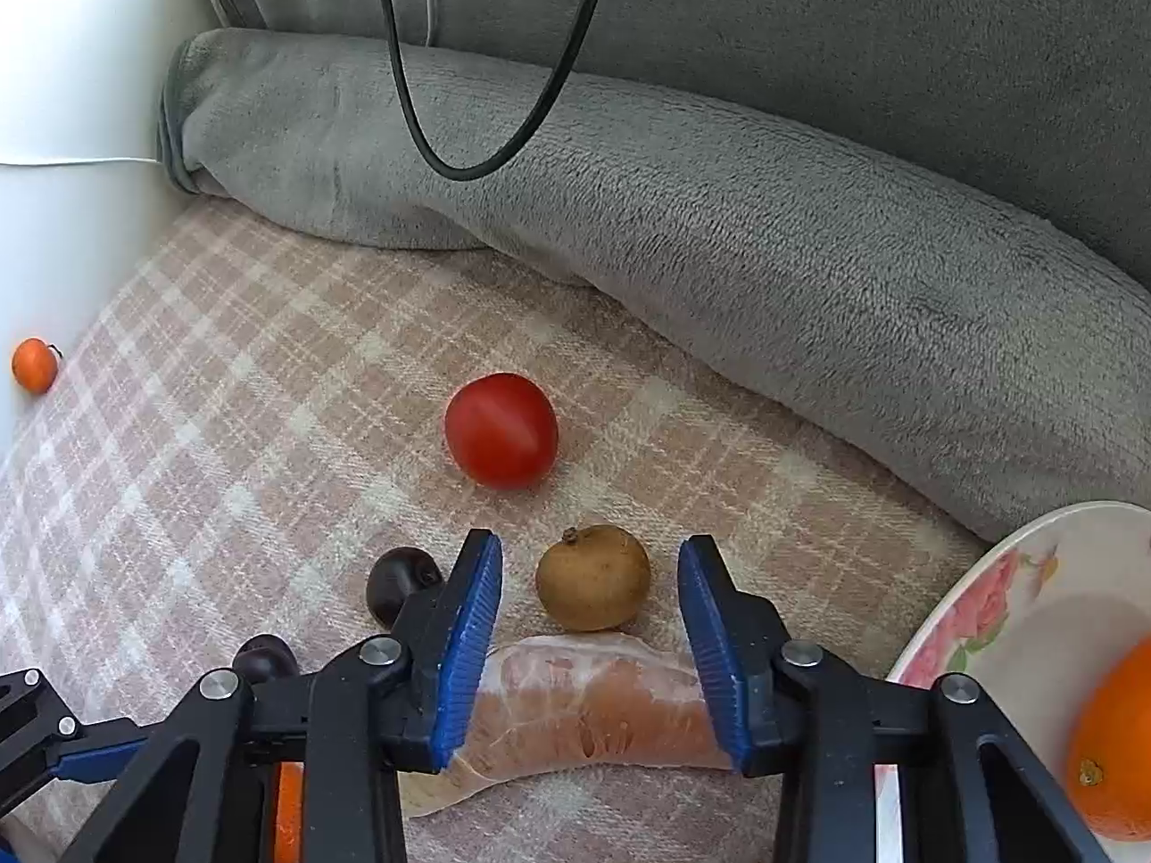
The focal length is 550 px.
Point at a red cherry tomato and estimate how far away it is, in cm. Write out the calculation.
Position in the image: (502, 435)
Edges: (483, 377), (520, 487)
Size in pixels = sqrt((520 - 483)^2 + (487 - 377)^2) = 116 px
Physical size: about 2.9 cm
Distance from the camera = focal length * physical size / size in pixels = 550 * 2.9 / 116 = 13.8 cm
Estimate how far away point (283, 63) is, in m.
0.191
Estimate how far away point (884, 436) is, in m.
0.131
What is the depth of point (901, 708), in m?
0.063
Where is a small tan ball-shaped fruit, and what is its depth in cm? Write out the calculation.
Position in the image: (592, 579)
Edges: (535, 585), (649, 571)
Size in pixels = sqrt((649 - 535)^2 + (585 - 571)^2) = 115 px
Physical size: about 2.7 cm
Distance from the camera = focal length * physical size / size in pixels = 550 * 2.7 / 115 = 12.9 cm
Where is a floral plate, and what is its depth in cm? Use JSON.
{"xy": [1023, 648], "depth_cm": 9.9}
